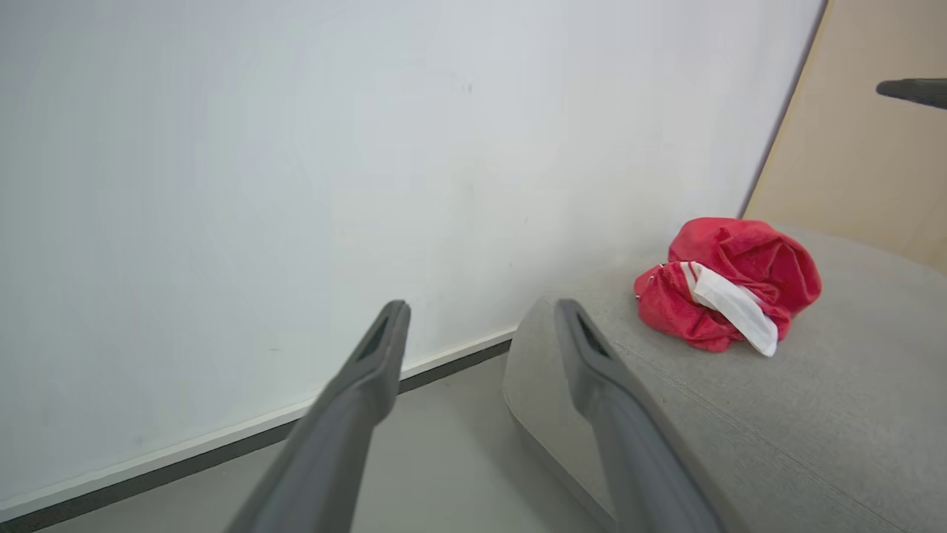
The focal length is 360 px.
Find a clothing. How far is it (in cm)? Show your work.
Location: (740, 280)
Edges: (684, 340), (775, 230)
Size in pixels = √((775 - 684)² + (340 - 230)²) = 143 px
Physical size ≈ 16.6 cm
Distance = focal length × physical size / size in pixels = 360 × 16.6 / 143 = 41.8 cm
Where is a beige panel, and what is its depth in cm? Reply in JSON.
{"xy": [873, 170], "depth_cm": 92.8}
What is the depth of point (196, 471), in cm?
57.0
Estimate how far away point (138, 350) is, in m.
0.459
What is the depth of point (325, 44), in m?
0.437
